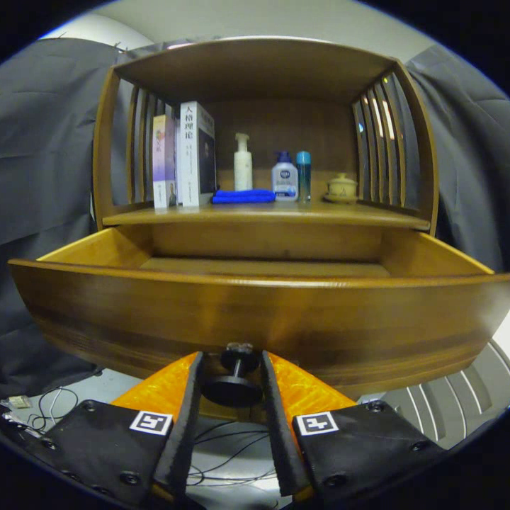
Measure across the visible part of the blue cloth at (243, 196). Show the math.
Physical size ≈ 13.1 cm
Edge pixels: (214, 196), (274, 196)
Apparent size = 274 - 214 = 60 px
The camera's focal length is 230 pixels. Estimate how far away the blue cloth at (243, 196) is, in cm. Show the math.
Distance from the camera = focal length · physical size / apparent size = 230 · 13.1 / 60 = 50.2 cm
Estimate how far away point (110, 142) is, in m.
0.32
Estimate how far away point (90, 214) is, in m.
0.78
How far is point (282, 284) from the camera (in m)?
0.12
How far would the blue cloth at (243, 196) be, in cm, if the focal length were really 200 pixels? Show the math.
Distance from the camera = focal length · physical size / apparent size = 200 · 13.1 / 60 = 43.7 cm
